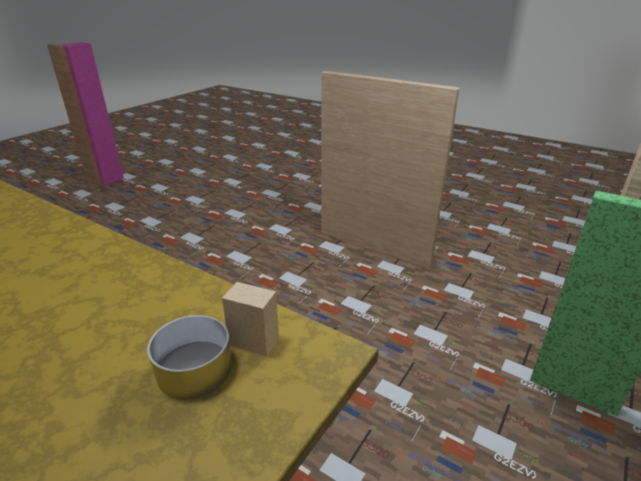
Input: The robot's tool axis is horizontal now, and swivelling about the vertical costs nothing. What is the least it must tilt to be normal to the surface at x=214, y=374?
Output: 2°.
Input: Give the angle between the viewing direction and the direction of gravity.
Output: 59°.
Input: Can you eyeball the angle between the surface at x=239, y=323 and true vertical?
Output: 0°.
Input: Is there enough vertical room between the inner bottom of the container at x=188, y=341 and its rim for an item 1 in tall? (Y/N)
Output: Y.
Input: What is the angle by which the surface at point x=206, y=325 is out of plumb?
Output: 1°.
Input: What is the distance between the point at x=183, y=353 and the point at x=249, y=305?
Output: 6 in.
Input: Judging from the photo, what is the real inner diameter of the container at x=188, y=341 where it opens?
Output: 4 in.
